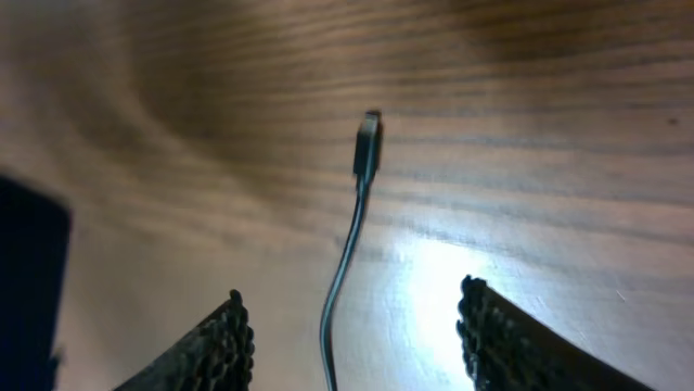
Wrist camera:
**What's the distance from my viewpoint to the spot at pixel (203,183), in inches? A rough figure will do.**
I'd estimate 9 in.

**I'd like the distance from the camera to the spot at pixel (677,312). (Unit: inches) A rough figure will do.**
Around 5 in.

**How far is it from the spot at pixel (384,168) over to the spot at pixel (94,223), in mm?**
My estimate is 251 mm.

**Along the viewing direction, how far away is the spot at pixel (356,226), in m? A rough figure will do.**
Depth: 0.19 m.

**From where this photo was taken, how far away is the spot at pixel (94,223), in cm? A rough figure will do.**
Looks like 28 cm.

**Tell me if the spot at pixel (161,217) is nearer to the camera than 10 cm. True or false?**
False.

